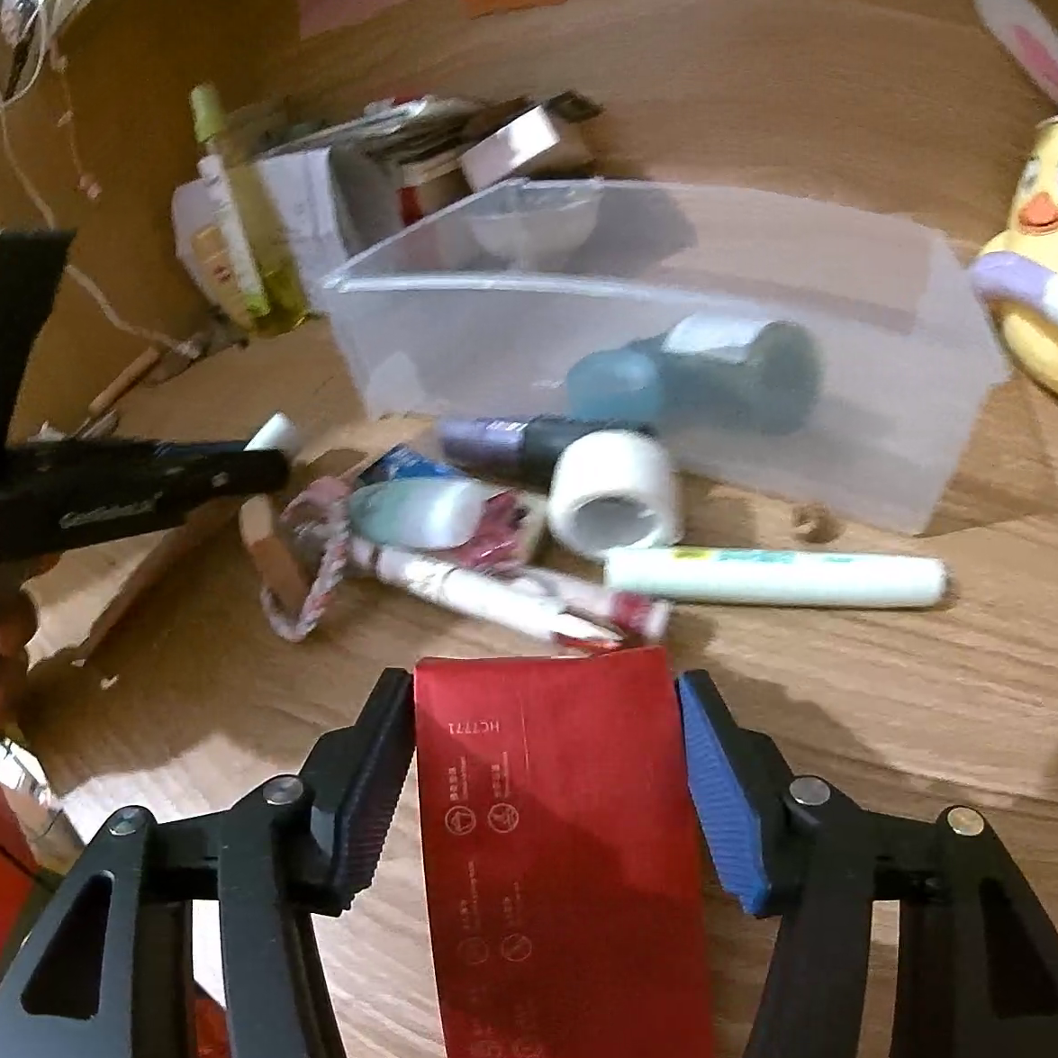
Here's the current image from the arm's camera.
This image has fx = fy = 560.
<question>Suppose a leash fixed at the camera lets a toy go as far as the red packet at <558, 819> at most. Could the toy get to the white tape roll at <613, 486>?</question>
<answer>no</answer>
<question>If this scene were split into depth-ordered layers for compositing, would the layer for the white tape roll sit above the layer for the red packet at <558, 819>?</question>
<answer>no</answer>
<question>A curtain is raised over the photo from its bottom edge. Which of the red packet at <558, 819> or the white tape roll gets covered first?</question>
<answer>the red packet</answer>
